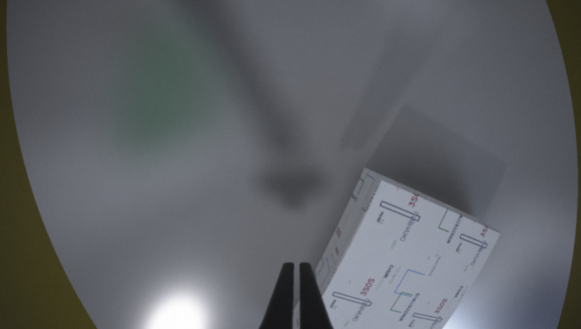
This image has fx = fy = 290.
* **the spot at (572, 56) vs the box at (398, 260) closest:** The box at (398, 260)
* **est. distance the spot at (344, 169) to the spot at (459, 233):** 3 inches
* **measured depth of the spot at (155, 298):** 8 inches
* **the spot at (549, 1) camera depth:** 31 inches
